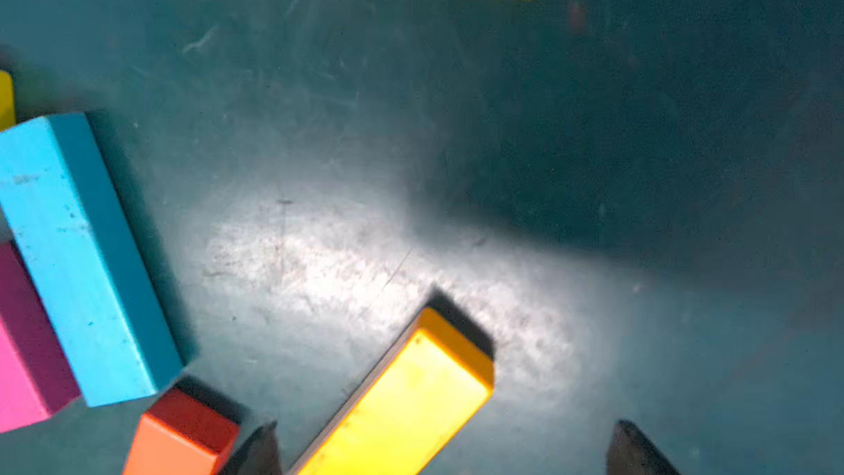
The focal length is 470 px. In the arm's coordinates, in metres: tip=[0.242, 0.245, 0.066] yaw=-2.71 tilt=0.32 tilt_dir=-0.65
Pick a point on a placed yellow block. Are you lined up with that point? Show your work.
Placed yellow block: at (421, 394)
Where the gripper would land: (457, 360)
Offset right in the image ≈ -0.010 m
Offset up in the image ≈ -0.011 m
Image right, in the arm's axes = (cos(yaw), sin(yaw)) = (cos(-2.71), sin(-2.71)) = (-0.908, -0.418)
Image up, in the arm's axes = (-sin(yaw), cos(yaw)) = (0.418, -0.908)
Move = offset right × image right + offset up × image up = -0.010 × (-0.908, -0.418) + (-0.011) × (0.418, -0.908) = (0.004, 0.014) m
New position = tip + move = (0.242, 0.245) + (0.004, 0.014) = (0.246, 0.259) m
Length of the move = √(0.004² + 0.014²) = 0.015 m
Lined up (within 0.02 m)? 0.015 < 0.02, so yes
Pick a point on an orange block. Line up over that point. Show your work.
Orange block: at (185, 437)
Where the gripper would land: (457, 360)
Offset right in the image ≈ -0.092 m
Offset up in the image ≈ -0.036 m
Image right, in the arm's axes = (cos(yaw), sin(yaw)) = (cos(-2.71), sin(-2.71)) = (-0.908, -0.418)
Image up, in the arm's axes = (-sin(yaw), cos(yaw)) = (0.418, -0.908)
Move = offset right × image right + offset up × image up = -0.092 × (-0.908, -0.418) + (-0.036) × (0.418, -0.908) = (0.068, 0.071) m
New position = tip + move = (0.242, 0.245) + (0.068, 0.071) = (0.310, 0.316) m
Length of the move = √(0.068² + 0.071²) = 0.098 m
Lined up already (within 0.02 m)? 0.098 ≥ 0.02, so no
